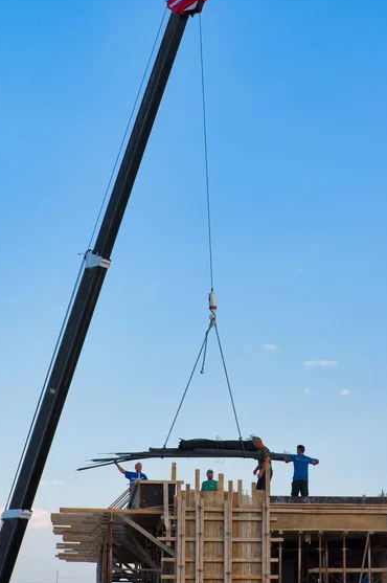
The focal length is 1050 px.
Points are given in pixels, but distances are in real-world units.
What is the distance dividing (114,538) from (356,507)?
7131 millimetres

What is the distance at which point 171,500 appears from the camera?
2430 centimetres

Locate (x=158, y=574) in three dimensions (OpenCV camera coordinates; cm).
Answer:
(-92, 739, 2741)

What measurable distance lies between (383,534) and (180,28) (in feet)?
41.8

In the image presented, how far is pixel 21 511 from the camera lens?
19.1 meters

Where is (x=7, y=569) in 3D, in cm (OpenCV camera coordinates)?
(-331, 496, 1869)

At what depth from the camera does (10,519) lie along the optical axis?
19050 millimetres

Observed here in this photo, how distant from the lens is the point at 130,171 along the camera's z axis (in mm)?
21359

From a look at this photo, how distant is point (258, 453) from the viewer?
25491 millimetres

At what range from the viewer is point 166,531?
23.4m

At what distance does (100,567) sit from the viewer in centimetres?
3177

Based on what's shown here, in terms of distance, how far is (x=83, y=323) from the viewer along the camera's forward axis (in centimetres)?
2040

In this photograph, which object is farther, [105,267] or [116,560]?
[116,560]

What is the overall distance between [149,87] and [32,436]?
25.1ft

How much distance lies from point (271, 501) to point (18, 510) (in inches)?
307

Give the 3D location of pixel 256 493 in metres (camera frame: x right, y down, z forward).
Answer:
(1.44, 4.60, 23.88)

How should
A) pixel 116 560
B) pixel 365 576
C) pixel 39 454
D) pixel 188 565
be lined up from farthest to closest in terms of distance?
pixel 116 560 → pixel 365 576 → pixel 188 565 → pixel 39 454

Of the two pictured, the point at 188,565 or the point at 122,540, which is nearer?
the point at 188,565

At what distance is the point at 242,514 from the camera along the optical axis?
23.8m

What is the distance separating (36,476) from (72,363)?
7.40ft

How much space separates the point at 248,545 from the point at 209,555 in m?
0.91

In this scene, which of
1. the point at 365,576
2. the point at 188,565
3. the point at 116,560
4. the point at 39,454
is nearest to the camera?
the point at 39,454

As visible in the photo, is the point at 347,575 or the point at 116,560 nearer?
the point at 347,575
